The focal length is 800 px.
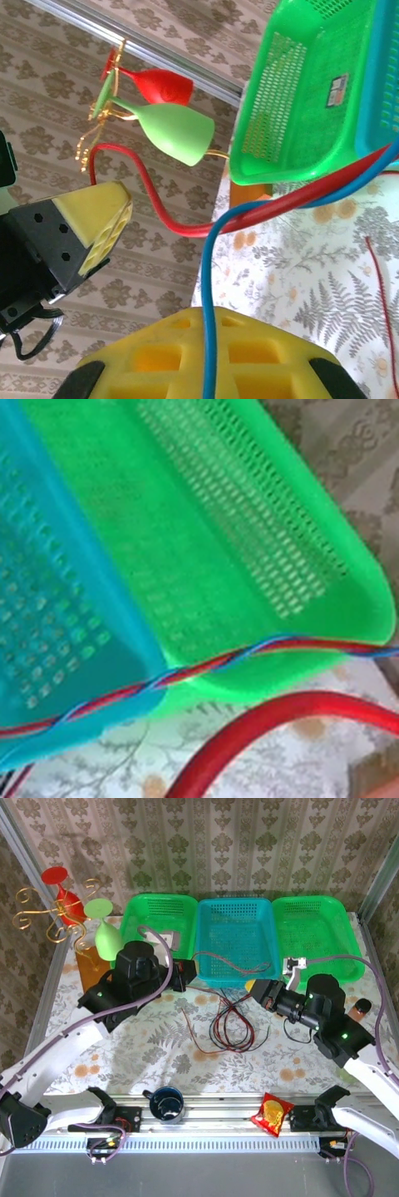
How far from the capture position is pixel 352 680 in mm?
711

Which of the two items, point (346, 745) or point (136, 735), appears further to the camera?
point (346, 745)

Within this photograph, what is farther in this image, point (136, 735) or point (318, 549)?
point (318, 549)

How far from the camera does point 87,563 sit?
440 mm

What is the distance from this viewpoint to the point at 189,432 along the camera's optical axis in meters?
0.713

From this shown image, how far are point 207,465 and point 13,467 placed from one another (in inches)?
10.45

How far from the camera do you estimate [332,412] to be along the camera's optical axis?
2.673ft

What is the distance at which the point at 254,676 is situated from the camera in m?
0.485

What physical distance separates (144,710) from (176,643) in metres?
0.211

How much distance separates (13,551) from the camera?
0.473 m

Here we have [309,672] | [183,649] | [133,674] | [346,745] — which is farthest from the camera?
[346,745]

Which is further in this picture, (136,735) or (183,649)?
(183,649)

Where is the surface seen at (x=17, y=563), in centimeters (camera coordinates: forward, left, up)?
(47.1, 10.9, 2.1)

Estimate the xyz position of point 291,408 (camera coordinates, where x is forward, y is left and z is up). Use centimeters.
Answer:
(84.5, -9.2, 19.3)

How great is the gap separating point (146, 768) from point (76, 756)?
51 mm

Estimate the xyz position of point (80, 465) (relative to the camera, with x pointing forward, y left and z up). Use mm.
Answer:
(659, 99, 109)

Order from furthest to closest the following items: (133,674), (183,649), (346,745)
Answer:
(346,745)
(183,649)
(133,674)

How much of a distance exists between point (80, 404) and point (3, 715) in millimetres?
341

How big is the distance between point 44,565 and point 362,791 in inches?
12.09

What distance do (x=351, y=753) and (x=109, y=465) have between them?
12.24 inches

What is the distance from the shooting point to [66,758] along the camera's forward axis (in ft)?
1.585

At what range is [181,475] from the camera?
2.360 feet

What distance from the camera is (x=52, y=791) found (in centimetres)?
46.3
